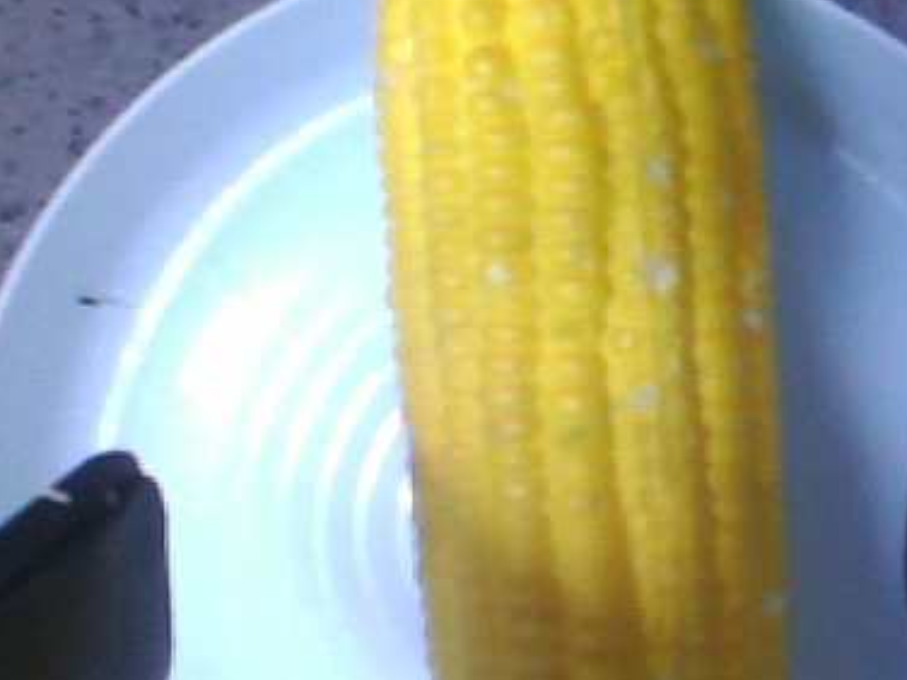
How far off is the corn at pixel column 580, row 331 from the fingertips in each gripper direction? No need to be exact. right 0.00 m; up 0.01 m; forward 0.03 m
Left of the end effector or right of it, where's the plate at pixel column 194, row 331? left
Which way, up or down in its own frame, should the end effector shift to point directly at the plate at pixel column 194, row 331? down
